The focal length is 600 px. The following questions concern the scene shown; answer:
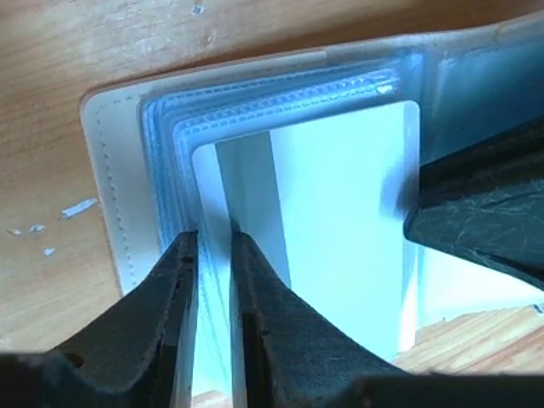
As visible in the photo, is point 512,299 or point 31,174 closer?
point 31,174

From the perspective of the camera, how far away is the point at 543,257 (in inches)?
5.84

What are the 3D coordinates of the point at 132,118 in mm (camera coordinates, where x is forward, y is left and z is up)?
(134, 32, 20)

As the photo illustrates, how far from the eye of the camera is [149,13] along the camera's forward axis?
0.125m

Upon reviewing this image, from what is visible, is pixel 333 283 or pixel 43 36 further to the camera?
pixel 333 283

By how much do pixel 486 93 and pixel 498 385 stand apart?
135 mm

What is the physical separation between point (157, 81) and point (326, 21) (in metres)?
0.046

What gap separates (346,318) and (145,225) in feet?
0.212

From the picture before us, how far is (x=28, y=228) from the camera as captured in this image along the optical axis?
13.6 centimetres

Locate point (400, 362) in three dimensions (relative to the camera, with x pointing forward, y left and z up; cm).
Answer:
(24.4, -5.0, -6.2)

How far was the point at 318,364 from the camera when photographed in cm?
7.5

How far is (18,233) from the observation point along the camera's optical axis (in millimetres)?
136

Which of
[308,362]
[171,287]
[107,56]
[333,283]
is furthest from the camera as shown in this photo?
[333,283]

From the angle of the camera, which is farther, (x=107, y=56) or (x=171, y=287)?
(x=107, y=56)

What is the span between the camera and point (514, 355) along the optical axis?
0.947ft

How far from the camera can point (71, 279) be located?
0.149 m

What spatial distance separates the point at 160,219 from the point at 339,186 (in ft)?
0.149

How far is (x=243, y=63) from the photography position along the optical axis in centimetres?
14.1

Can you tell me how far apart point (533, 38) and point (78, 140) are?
118 millimetres

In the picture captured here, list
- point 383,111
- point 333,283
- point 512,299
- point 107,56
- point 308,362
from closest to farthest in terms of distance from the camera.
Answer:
point 308,362 → point 107,56 → point 383,111 → point 333,283 → point 512,299

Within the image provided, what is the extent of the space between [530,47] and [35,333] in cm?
14.6

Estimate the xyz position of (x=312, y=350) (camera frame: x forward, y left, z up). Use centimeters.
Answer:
(8.0, -0.5, -1.9)

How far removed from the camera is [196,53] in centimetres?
13.5
